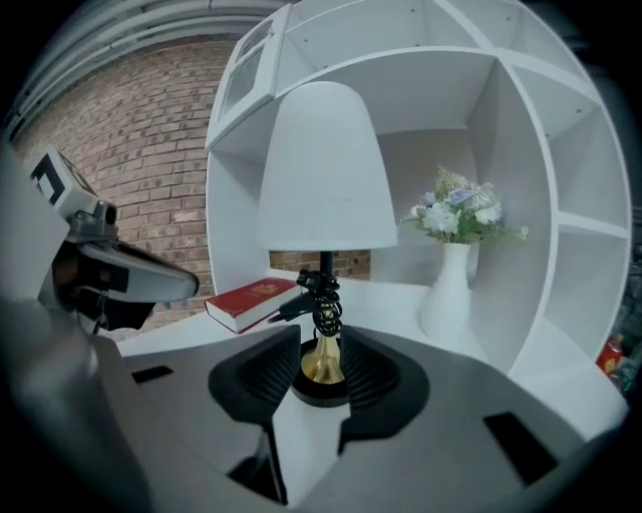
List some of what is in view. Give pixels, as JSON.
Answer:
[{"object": "bundled cord", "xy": [318, 300]}]

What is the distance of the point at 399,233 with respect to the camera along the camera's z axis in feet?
2.412

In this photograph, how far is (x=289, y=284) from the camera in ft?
1.654

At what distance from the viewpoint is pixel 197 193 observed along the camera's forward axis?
540 millimetres

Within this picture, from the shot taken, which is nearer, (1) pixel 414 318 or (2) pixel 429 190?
(1) pixel 414 318

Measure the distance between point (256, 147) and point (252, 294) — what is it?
1.477 ft

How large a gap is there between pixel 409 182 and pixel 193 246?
3.454 feet

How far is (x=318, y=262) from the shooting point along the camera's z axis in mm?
814

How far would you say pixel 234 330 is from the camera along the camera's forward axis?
0.300 m

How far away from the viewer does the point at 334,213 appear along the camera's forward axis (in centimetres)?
10.3

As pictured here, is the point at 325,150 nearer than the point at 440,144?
Yes

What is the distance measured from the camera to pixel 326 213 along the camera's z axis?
10.3cm

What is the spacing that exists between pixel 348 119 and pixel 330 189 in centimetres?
7.5

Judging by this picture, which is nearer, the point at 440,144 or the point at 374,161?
the point at 374,161

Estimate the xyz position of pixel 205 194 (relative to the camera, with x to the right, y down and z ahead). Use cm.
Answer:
(-52.4, -26.2, 55.6)

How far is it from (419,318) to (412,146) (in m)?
0.739

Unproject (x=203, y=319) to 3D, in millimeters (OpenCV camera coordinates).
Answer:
(-336, 186, 344)

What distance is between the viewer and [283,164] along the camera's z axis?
0.367 feet
